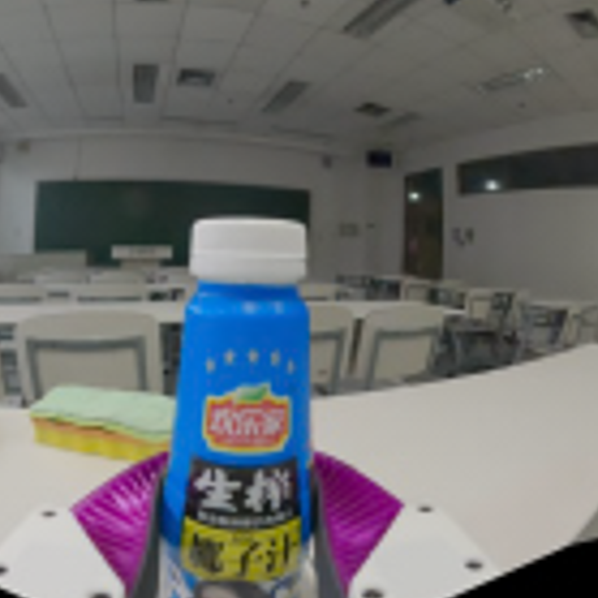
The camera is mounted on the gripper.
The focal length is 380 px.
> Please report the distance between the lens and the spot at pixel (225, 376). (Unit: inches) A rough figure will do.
4 inches
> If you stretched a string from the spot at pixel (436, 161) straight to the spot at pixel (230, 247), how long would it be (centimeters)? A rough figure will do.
634 centimeters
